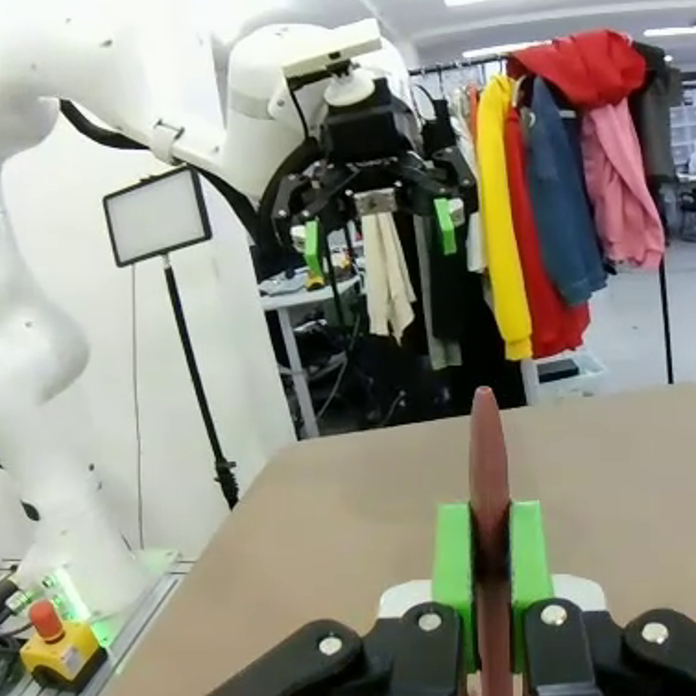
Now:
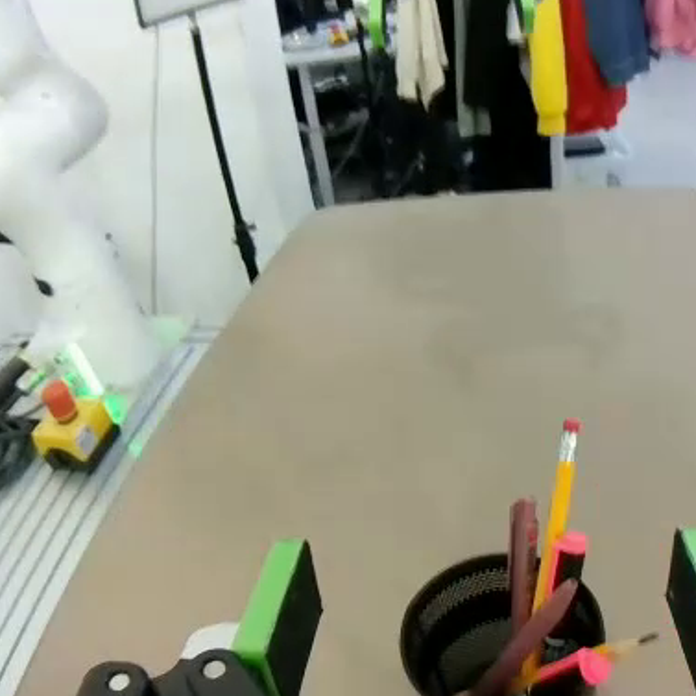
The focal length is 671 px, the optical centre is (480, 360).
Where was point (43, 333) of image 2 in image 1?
[31, 556]
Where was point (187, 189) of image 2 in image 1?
[170, 428]
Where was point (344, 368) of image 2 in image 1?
[318, 588]
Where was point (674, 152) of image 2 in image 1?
[645, 362]
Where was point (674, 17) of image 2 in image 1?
[624, 228]
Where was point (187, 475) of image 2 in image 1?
[168, 688]
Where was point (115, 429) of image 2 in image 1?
[102, 653]
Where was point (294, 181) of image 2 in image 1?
[276, 422]
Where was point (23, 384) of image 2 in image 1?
[11, 604]
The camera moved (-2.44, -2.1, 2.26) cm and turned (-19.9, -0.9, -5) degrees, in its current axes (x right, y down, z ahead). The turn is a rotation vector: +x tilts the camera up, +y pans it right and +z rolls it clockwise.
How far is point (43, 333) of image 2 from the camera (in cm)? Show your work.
In image 1: (31, 556)
Lens distortion: too large to triangulate
Depth ≈ 77.0 cm
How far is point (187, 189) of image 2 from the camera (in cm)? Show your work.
In image 1: (170, 428)
Lens distortion: too large to triangulate
Depth ≈ 166.3 cm
